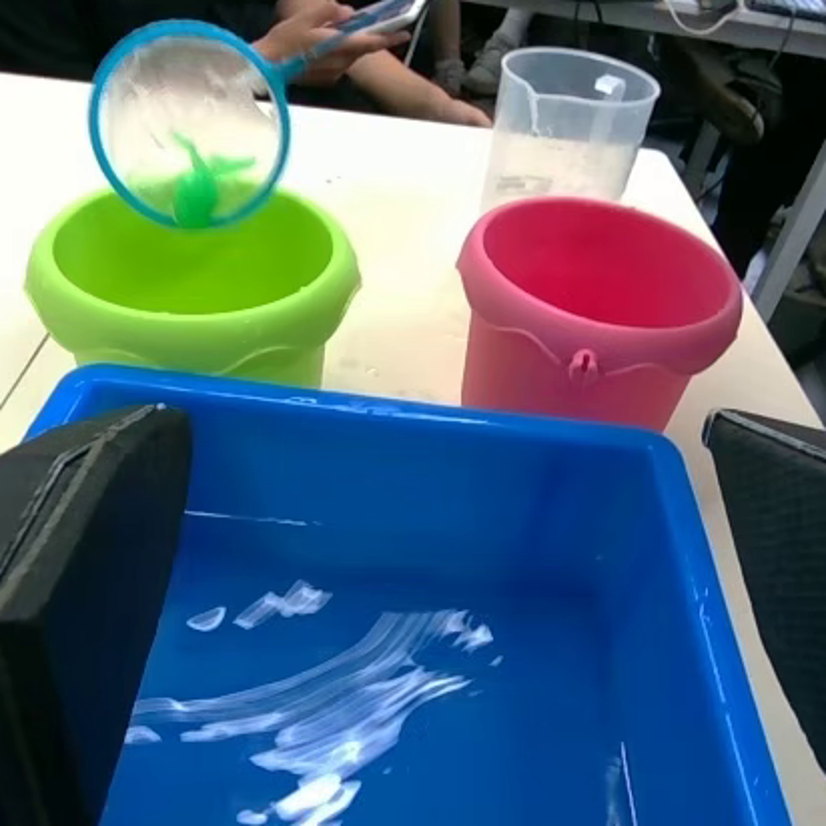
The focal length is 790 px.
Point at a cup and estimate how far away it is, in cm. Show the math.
Pixel: (574, 121)
Edges: (494, 125), (639, 147)
Size in pixels = √((639 − 494)² + (147 − 125)²) = 147 px
Physical size ≈ 8.6 cm
Distance = focal length × physical size ÷ size in pixels = 790 × 8.6 ÷ 147 = 46.2 cm
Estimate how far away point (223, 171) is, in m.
0.297
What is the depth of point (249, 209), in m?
0.307
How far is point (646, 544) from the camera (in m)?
0.236
